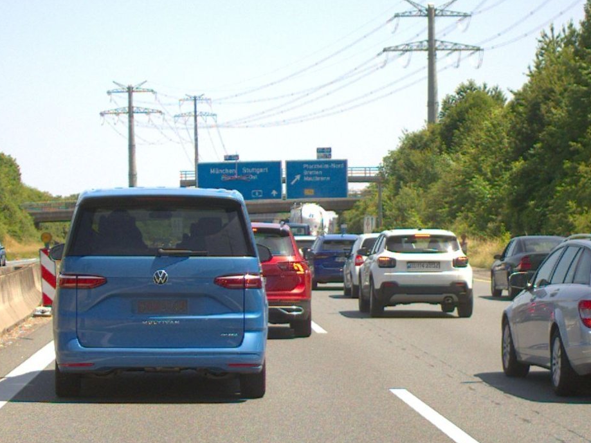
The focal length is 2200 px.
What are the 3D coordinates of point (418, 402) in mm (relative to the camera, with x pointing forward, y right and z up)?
(19349, 1080, -1577)

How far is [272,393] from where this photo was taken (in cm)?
1932

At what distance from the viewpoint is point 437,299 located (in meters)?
37.8

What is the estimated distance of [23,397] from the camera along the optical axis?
19.7m

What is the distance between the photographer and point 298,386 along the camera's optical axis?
828 inches

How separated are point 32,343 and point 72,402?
32.9 ft

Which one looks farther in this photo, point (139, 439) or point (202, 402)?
point (202, 402)

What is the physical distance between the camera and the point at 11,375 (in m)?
22.5

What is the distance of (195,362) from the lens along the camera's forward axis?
61.4 ft

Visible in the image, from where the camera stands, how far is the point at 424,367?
24.5m

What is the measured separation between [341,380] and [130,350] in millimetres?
3778

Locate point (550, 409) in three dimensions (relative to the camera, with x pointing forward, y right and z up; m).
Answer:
(18.68, 2.15, -1.58)

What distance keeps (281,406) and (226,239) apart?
4.98 ft

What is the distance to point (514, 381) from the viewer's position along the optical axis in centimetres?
2197

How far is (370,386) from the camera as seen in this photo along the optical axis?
69.0ft

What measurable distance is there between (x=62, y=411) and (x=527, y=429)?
3970mm

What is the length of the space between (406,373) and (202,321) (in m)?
4.93

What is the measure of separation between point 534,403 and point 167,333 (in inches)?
130

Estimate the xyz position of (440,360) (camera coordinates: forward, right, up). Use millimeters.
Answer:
(25924, 1708, -1624)
